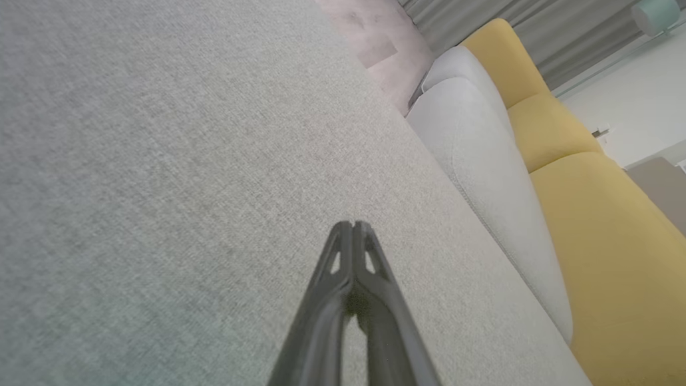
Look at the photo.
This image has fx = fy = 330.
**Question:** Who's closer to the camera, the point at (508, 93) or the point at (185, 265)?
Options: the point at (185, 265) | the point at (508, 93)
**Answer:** the point at (185, 265)

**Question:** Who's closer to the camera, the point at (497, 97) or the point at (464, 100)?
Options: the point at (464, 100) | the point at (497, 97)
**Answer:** the point at (464, 100)

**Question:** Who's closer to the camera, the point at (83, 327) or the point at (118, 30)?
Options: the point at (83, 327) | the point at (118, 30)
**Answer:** the point at (83, 327)

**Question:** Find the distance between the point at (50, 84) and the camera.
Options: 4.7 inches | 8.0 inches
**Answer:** 4.7 inches

